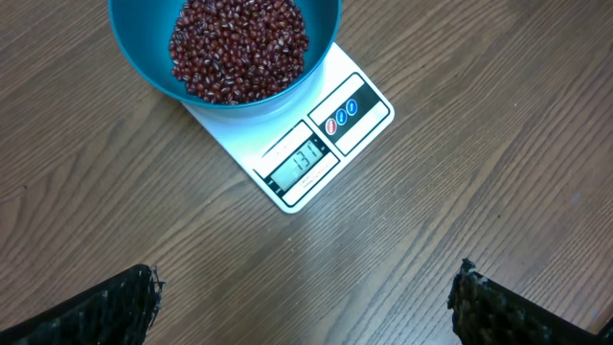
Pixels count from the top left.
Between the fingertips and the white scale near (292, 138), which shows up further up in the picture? the white scale near (292, 138)
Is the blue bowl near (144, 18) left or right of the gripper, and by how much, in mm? left 132
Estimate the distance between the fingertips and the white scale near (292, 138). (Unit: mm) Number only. 214
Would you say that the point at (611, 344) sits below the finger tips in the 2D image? yes
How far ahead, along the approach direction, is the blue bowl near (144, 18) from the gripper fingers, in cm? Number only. 20.6
